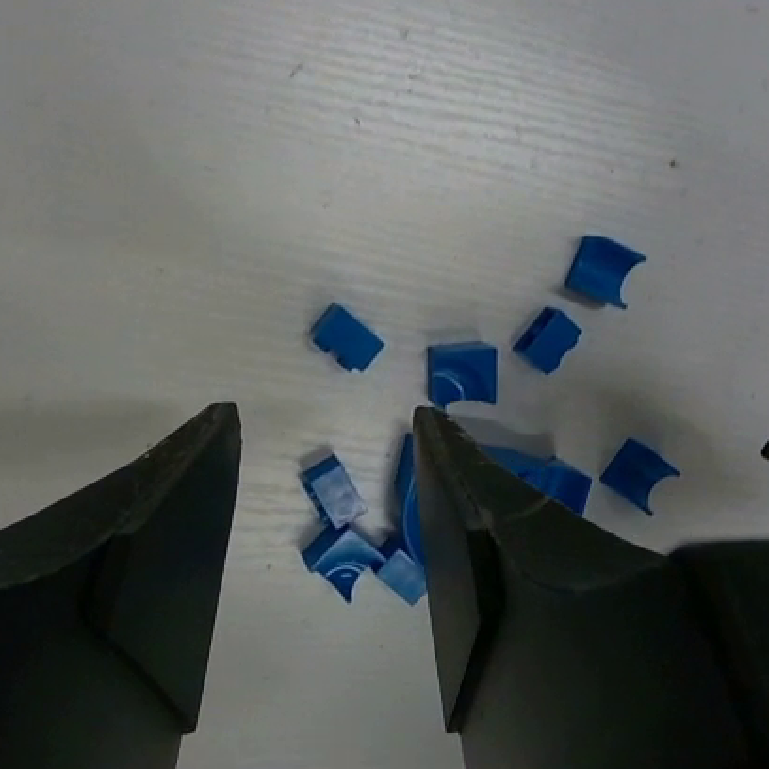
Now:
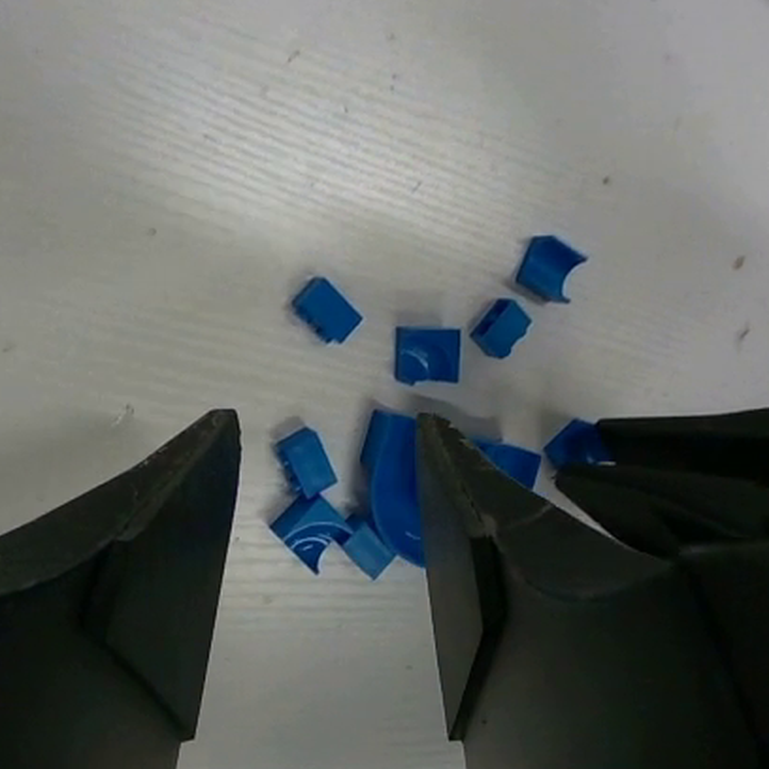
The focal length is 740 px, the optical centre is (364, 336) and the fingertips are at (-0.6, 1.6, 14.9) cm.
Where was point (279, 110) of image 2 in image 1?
[285, 130]
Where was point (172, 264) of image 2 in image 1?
[182, 303]
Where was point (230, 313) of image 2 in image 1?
[246, 347]
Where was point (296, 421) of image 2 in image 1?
[323, 449]
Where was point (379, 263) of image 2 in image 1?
[405, 282]
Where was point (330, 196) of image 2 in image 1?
[346, 217]
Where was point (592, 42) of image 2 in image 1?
[651, 8]
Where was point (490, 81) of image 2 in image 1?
[526, 70]
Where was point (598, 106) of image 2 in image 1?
[660, 82]
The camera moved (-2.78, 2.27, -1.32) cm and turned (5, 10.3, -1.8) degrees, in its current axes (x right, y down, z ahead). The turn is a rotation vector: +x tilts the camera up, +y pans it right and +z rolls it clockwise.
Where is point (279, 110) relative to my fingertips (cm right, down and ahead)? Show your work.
Match in image 1: (285, 130)
Lens distortion: small
Without the rotation = (285, 130) rotated by (-5, -10.3, 1.8) degrees = (155, 188)
Parallax in x = 155 − 279 = -124 px
Pixels from centre = 155 − 364 = -209 px
Depth = (focal length × move right − pixels from centre × move ahead) ÷ parallax = (740 × (-2.78) − (-209) × (-1.32)) ÷ (-124) = (-2057.2 − 275.88) ÷ (-124) = -2333.08 ÷ (-124) = 18.8 cm
Right of the camera = (x − centre x) × depth ÷ focal length = (279 − 364) × 18.8 ÷ 740 = -2.2 cm
Down from the camera = (y − centre y) × depth ÷ focal length = (110 − 336) × 18.8 ÷ 740 = -5.7 cm
From the fingertips = (right, down, depth) − fingertips = (-2.2, -5.7, 18.8) − (-0.6, 1.6, 14.9) = (-1.6, -7.3, 3.9) cm
Between the fingers? no
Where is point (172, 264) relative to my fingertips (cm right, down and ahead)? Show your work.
Match in image 1: (182, 303)
Lens distortion: small
Without the rotation = (182, 303) rotated by (-5, -10.3, 1.8) degrees = (33, 359)
Parallax in x = 33 − 172 = -139 px
Pixels from centre = 33 − 364 = -331 px
Depth = (focal length × move right − pixels from centre × move ahead) ÷ parallax = (740 × (-2.78) − (-331) × (-1.32)) ÷ (-139) = (-2057.2 − 436.92) ÷ (-139) = -2494.12 ÷ (-139) = 17.9 cm
Right of the camera = (x − centre x) × depth ÷ focal length = (172 − 364) × 17.9 ÷ 740 = -4.6 cm
Down from the camera = (y − centre y) × depth ÷ focal length = (264 − 336) × 17.9 ÷ 740 = -1.7 cm
From the fingertips = (right, down, depth) − fingertips = (-4.6, -1.7, 17.9) − (-0.6, 1.6, 14.9) = (-4.0, -3.3, 3.0) cm
Between the fingers? no
